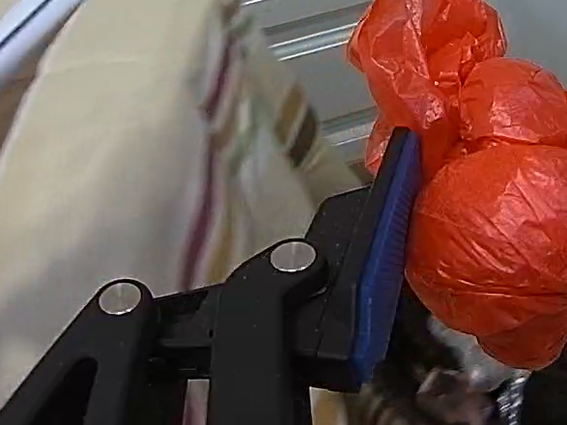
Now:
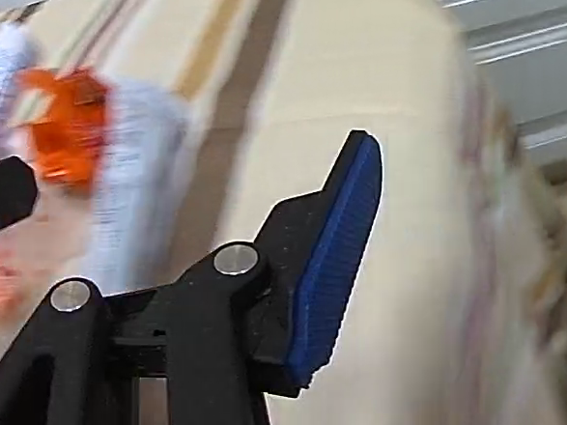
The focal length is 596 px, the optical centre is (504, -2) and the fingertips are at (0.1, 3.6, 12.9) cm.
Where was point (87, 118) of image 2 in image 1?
out of view
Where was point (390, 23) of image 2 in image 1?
out of view
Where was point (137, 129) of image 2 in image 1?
out of view
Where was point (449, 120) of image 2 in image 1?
[195, 71]
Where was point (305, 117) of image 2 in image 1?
[77, 66]
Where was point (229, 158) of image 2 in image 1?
[18, 101]
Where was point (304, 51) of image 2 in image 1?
[88, 16]
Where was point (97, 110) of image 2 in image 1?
out of view
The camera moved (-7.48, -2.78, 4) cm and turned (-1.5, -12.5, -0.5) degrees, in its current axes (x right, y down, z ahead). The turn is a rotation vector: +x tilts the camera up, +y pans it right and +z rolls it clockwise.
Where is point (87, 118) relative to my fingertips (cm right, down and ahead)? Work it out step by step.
In image 1: out of view, so can't triangulate
Depth by eye ≈ 21.0 cm
Right of the camera ≈ -18.3 cm
Down from the camera ≈ 5.3 cm
From the fingertips = (right, down, depth) − fingertips = (-18.3, 5.3, 21.0) − (0.1, 3.6, 12.9) = (-18.4, 1.7, 8.1) cm
Would closing now pinch that exact spot? no
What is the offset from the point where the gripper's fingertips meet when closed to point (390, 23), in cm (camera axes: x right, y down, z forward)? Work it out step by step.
In image 1: out of view, so can't triangulate
Depth by eye ≈ 32.3 cm
Right of the camera = (x − centre x) × depth ÷ focal length = (390 − 504) × 32.3 ÷ 596 = -6.2 cm
Down from the camera = (y − centre y) × depth ÷ focal length = (23 − (-2)) × 32.3 ÷ 596 = 1.4 cm
From the fingertips = (right, down, depth) − fingertips = (-6.2, 1.4, 32.3) − (0.1, 3.6, 12.9) = (-6.3, -2.2, 19.4) cm
Would closing now pinch that exact spot? no
